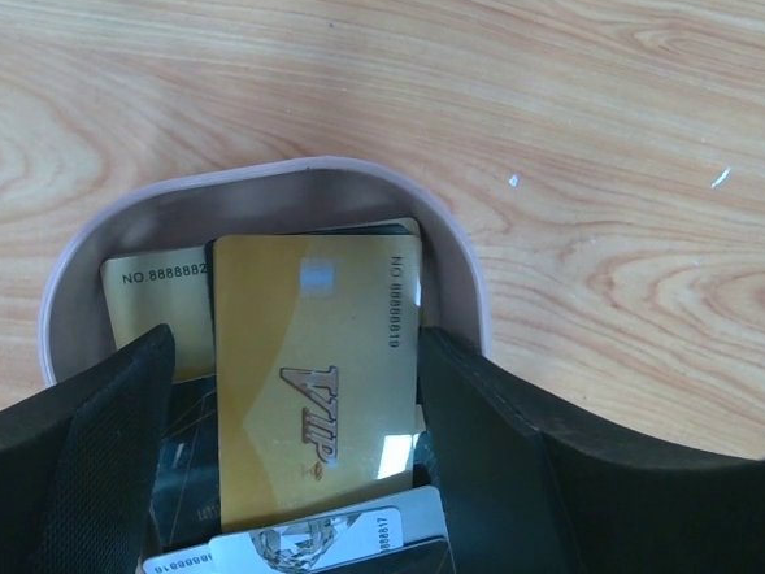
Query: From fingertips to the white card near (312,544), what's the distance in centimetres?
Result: 6
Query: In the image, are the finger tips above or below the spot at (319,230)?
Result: Below
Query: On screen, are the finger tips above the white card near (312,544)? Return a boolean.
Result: True
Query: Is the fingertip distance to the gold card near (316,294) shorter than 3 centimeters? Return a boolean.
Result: True
